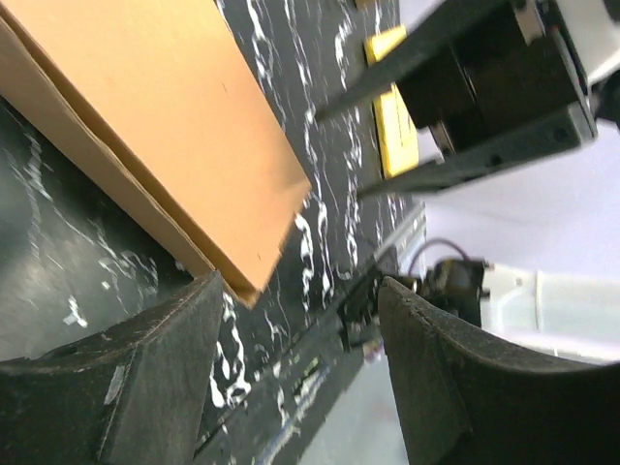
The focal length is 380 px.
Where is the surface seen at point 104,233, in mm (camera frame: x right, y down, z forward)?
(-104, -1, 198)

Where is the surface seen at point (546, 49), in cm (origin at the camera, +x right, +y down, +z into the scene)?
(12.4, -9.4, 19.0)

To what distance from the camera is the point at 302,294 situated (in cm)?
37.6

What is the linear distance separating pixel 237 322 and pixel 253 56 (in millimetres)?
207

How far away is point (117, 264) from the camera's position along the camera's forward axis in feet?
0.67

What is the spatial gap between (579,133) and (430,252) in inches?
24.18

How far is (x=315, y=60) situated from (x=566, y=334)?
0.38 meters

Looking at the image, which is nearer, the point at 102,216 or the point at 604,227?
the point at 102,216

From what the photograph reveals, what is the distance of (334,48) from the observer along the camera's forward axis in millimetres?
411

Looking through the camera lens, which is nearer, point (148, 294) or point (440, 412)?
point (440, 412)

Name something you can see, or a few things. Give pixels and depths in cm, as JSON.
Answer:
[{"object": "yellow sheet", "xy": [392, 116], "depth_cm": 54.2}]

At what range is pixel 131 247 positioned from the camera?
0.21 m

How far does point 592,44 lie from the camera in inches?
7.36

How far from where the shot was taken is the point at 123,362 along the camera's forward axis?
0.07m

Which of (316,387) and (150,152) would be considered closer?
(150,152)

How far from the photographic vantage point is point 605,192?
598 millimetres

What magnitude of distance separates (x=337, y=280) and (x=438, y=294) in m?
0.12

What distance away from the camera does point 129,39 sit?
0.488ft
